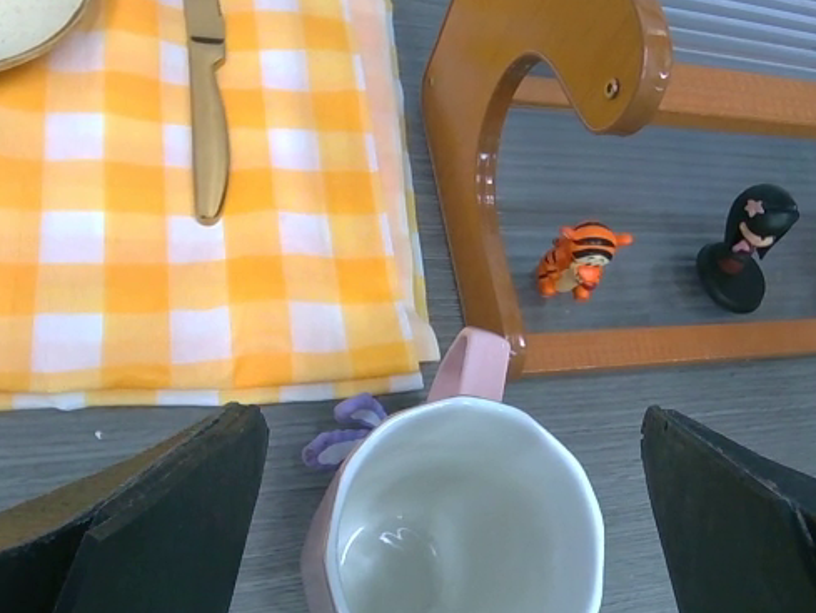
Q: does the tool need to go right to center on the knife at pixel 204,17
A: no
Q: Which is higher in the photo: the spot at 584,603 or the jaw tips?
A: the jaw tips
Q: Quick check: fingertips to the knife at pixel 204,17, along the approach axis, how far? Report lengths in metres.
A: 0.279 m
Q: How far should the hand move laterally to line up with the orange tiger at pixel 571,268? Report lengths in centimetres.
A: right 5.4 cm
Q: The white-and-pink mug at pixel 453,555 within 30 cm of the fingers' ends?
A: yes
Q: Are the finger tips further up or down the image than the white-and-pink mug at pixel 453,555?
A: up
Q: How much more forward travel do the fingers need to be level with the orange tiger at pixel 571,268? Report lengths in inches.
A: 5.7 in
